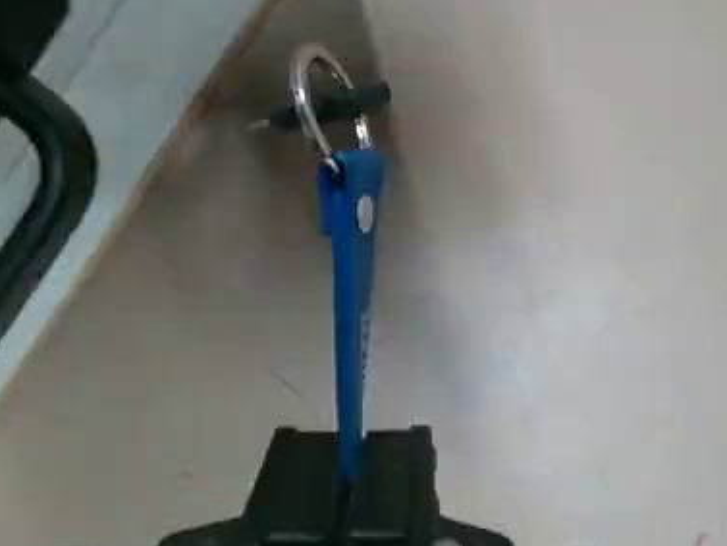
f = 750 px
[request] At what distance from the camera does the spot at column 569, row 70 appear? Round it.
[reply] 29 cm
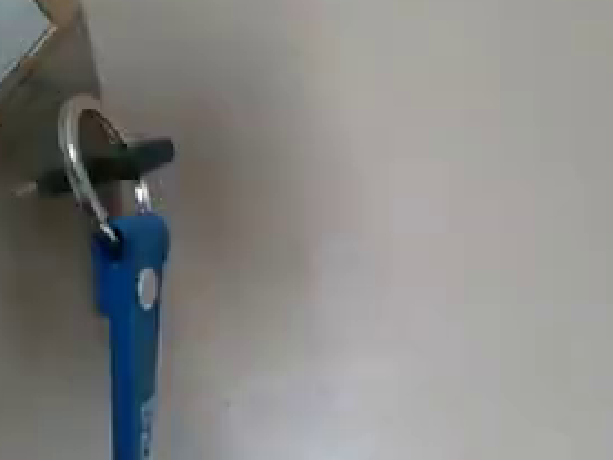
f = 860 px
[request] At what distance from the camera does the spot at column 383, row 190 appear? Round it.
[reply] 31 cm
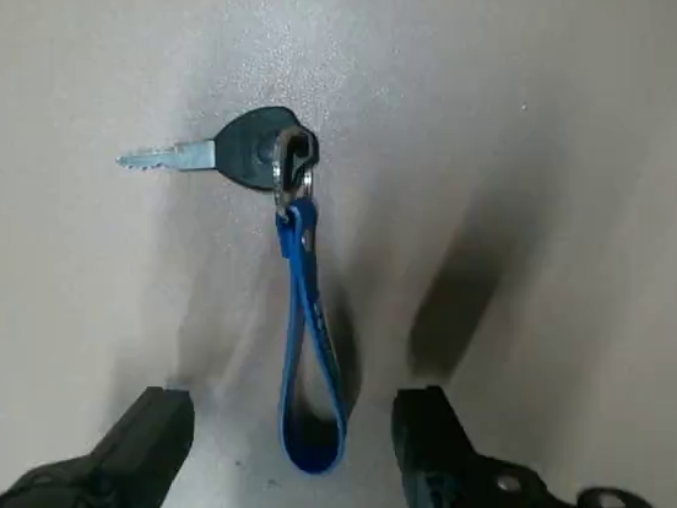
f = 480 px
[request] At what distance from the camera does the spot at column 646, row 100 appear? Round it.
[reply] 16 cm
